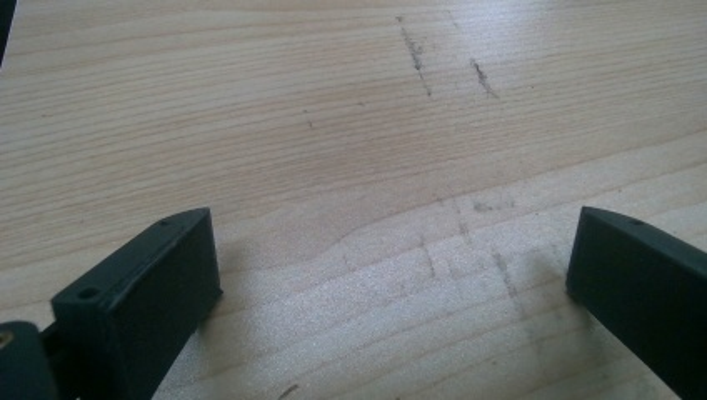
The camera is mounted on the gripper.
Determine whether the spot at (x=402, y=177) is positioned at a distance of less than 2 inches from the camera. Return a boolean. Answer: false
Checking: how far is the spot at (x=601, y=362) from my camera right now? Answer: about 3.5 inches
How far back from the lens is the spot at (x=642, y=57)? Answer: about 5.3 inches
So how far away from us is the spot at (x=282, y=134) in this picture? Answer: about 4.7 inches
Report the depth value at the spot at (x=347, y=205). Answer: about 4.3 inches
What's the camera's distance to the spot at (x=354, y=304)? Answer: about 3.8 inches
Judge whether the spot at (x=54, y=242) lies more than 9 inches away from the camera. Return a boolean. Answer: false
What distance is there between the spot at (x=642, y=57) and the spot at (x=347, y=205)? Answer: about 4.9 inches
